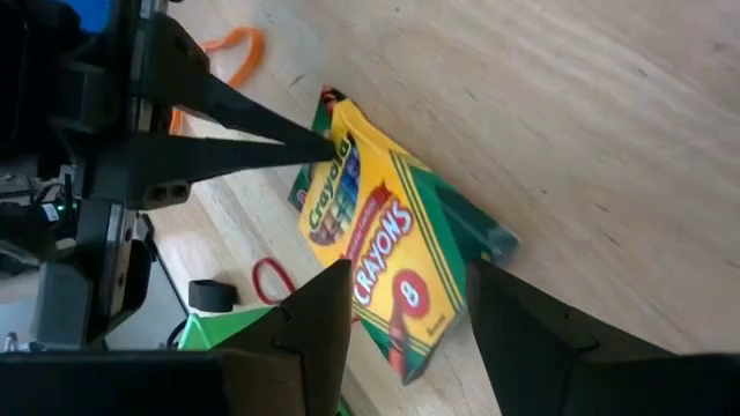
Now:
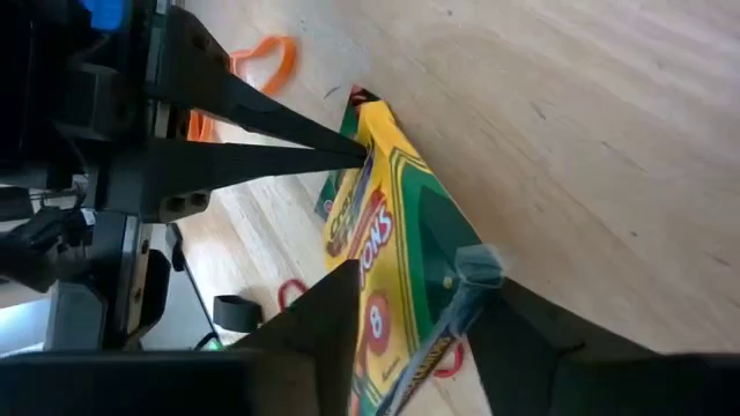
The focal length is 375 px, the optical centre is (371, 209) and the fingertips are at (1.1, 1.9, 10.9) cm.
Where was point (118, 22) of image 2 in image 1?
[105, 25]
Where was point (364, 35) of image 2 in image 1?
[326, 28]
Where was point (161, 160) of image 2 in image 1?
[145, 151]
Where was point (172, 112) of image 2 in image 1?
[155, 108]
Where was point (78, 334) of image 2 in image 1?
[64, 315]
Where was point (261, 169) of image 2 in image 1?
[240, 162]
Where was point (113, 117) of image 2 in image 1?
[100, 111]
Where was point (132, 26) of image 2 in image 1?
[118, 29]
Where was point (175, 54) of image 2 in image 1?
[158, 56]
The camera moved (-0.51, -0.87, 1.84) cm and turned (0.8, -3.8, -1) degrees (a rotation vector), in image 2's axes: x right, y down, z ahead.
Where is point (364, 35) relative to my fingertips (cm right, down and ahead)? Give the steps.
Match in image 1: (326, 28)
Lens distortion: small
Without the rotation = (326, 28) rotated by (-0.8, 3.8, 1) degrees = (354, 35)
Parallax in x = 354 - 364 = -10 px
Pixels from centre = 354 - 371 = -17 px
Depth = (focal length * move right - pixels from centre * move ahead) / parallax = (375 * (-0.51) - (-17) * 1.84) / (-10) = (-191.25 - (-31.28)) / (-10) = -159.97 / (-10) = 16.0 cm
Right of the camera = (x - centre x) * depth / focal length = (364 - 371) * 16.0 / 375 = -0.3 cm
Down from the camera = (y - centre y) * depth / focal length = (35 - 209) * 16.0 / 375 = -7.4 cm
From the fingertips = (right, down, depth) - fingertips = (-0.3, -7.4, 16.0) - (1.1, 1.9, 10.9) = (-1.4, -9.3, 5.1) cm
Between the fingers? no
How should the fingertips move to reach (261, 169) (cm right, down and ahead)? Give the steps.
Match in image 1: (240, 162)
Lens distortion: small
Without the rotation = (240, 162) rotated by (-0.8, 3.8, 1) degrees = (268, 166)
Parallax in x = 268 - 261 = 7 px, too small to triangulate
Depth by eye ~ 14.7 cm
Right of the camera = (x - centre x) * depth / focal length = (261 - 371) * 14.7 / 375 = -4.3 cm
Down from the camera = (y - centre y) * depth / focal length = (169 - 209) * 14.7 / 375 = -1.6 cm
From the fingertips = (right, down, depth) - fingertips = (-4.3, -1.6, 14.7) - (1.1, 1.9, 10.9) = (-5.4, -3.5, 3.8) cm
Between the fingers? no
